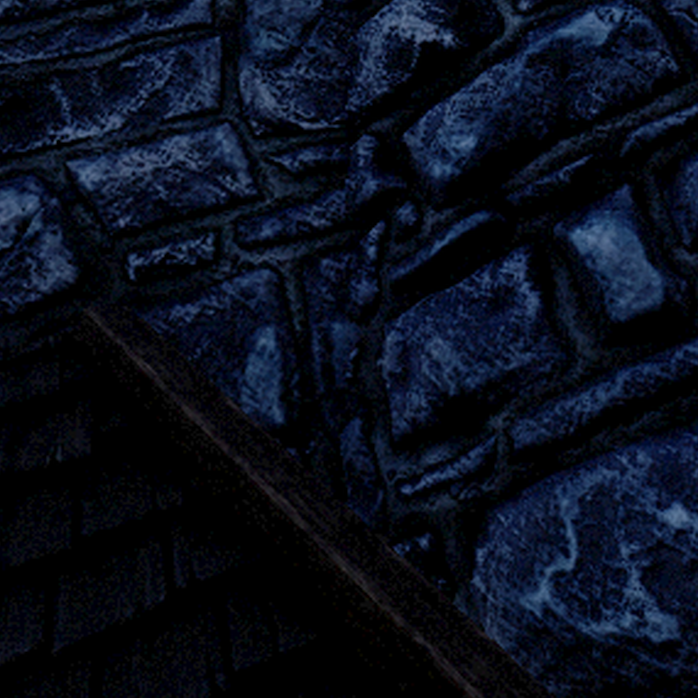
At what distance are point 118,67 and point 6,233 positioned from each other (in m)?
0.76

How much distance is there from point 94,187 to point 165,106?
0.41m

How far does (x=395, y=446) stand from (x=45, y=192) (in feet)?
5.23

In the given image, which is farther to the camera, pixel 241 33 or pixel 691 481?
pixel 241 33

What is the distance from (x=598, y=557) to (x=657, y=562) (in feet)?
0.48

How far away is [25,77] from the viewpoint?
10.1ft

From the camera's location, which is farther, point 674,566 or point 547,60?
point 547,60

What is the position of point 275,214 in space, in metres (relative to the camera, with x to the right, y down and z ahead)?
(-0.27, -0.51, 2.93)

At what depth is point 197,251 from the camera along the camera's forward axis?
2.91m

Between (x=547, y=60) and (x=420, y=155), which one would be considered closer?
(x=547, y=60)

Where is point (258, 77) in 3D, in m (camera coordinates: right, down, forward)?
(-0.37, -1.09, 3.04)

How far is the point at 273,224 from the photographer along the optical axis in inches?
115

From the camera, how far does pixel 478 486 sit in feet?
7.79

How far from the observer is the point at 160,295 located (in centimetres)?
288

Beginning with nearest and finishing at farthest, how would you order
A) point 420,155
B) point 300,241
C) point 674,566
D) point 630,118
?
point 674,566 → point 630,118 → point 420,155 → point 300,241

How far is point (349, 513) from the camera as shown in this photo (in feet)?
6.54

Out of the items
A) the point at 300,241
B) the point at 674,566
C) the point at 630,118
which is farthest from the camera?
the point at 300,241

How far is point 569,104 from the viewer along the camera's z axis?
2.44 meters

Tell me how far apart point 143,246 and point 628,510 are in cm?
186

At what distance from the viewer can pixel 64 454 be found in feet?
7.67

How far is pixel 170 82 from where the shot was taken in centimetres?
305

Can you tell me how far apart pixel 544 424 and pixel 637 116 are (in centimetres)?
103

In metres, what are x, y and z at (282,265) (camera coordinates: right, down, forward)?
(-0.23, -0.32, 2.88)
